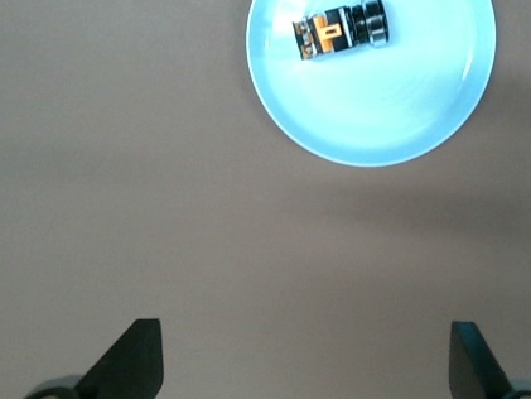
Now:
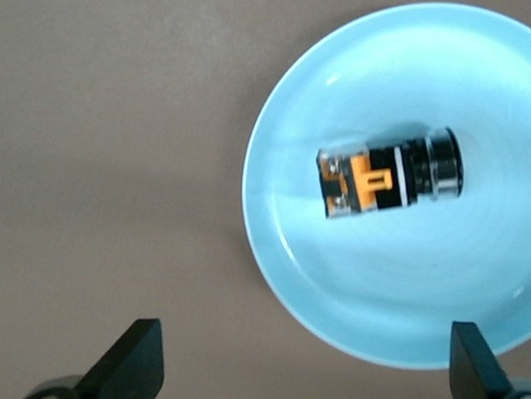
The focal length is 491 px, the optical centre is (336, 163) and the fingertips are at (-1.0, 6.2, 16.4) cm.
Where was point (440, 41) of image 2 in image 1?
out of view
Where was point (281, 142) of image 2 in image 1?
[270, 21]
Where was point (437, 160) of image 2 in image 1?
[369, 17]
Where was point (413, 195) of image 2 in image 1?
[355, 39]
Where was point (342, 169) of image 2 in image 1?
[308, 26]
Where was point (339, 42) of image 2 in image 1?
out of view
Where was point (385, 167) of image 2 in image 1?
[335, 22]
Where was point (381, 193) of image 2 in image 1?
[335, 40]
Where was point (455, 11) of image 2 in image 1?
out of view
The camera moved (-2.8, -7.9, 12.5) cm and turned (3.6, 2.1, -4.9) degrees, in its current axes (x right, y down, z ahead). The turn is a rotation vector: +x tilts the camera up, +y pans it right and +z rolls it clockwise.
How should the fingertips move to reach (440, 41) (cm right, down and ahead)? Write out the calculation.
Same point in image 1: out of view, so can't triangulate
Depth ≈ 24.2 cm
Right of the camera = (x - centre x) × depth / focal length = (440 - 336) × 24.2 / 491 = 5.1 cm
Down from the camera = (y - centre y) × depth / focal length = (41 - 163) × 24.2 / 491 = -6.0 cm
Offset = (right, down, depth) - fingertips = (5.1, -6.0, 24.2) - (-1.0, 6.2, 16.4) = (6.1, -12.2, 7.8) cm
Between the fingers? no
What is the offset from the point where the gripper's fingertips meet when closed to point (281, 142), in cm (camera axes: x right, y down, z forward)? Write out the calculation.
Same point in image 1: (270, 21)
Lens distortion: small
Corrected for the turn = (270, 21) rotated by (-3.6, -2.1, 4.9) degrees = (264, 47)
Parallax in y = 47 - 142 = -95 px
Pixels from centre = 47 - 163 = -116 px
Depth = (focal length × move down - pixels from centre × move ahead) / parallax = (491 × (-7.9) - (-116) × 12.5) / (-95) = (-3878.9 - (-1450)) / (-95) = -2428.9 / (-95) = 25.6 cm
Right of the camera = (x - centre x) × depth / focal length = (281 - 336) × 25.6 / 491 = -2.9 cm
Down from the camera = (y - centre y) × depth / focal length = (142 - 163) × 25.6 / 491 = -1.1 cm
Offset = (right, down, depth) - fingertips = (-2.9, -1.1, 25.6) - (-1.0, 6.2, 16.4) = (-1.9, -7.3, 9.2) cm
Between the fingers? no
